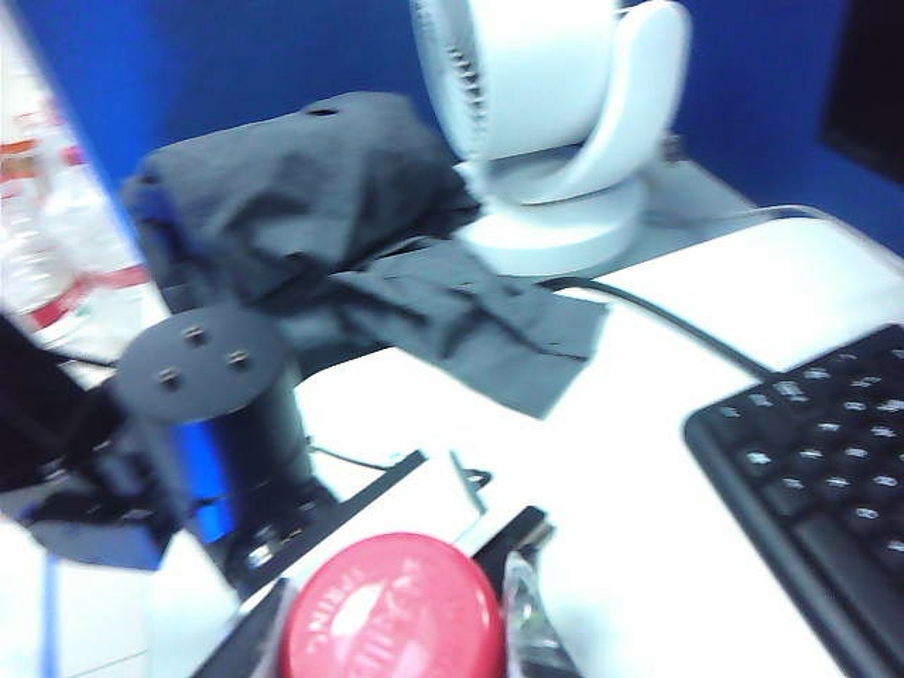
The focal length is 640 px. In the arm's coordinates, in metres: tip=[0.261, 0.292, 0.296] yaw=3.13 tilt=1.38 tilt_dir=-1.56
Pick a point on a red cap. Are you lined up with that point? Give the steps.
Red cap: at (393, 601)
Spot straight below the gripper: (400, 587)
Error right in the image ≈ -0.001 m
Error up in the image ≈ -0.004 m
Image right, in the arm's axes = (cos(yaw), sin(yaw)) = (cos(3.13), sin(3.13)) = (-1.000, 0.012)
Image up, in the arm's axes = (-sin(yaw), cos(yaw)) = (-0.012, -1.000)
Move = error right · image right + error up · image up = -0.001 · (-1.000, 0.012) + (-0.004) · (-0.012, -1.000) = (0.001, 0.004) m
Target = tip + move = (0.261, 0.292) + (0.001, 0.004) = (0.262, 0.296) m
Length of the move = √(0.001² + 0.004²) = 0.004 m
Lined up (within 0.02 m)? 0.004 < 0.02, so yes
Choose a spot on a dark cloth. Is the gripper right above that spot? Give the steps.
Dark cloth: at (312, 198)
Spot straight below the gripper: (400, 587)
Error right in the image ≈ -0.116 m
Error up in the image ≈ 0.352 m
Image right, in the arm's axes = (cos(yaw), sin(yaw)) = (cos(3.13), sin(3.13)) = (-1.000, 0.012)
Image up, in the arm's axes = (-sin(yaw), cos(yaw)) = (-0.012, -1.000)
Move = error right · image right + error up · image up = -0.116 · (-1.000, 0.012) + 0.352 · (-0.012, -1.000) = (0.112, -0.353) m
Target = tip + move = (0.261, 0.292) + (0.112, -0.353) = (0.373, -0.061) m
Length of the move = √(0.112² + (-0.353)²) = 0.370 m
Lined up (within 0.02 m)? 0.370 ≥ 0.02, so no
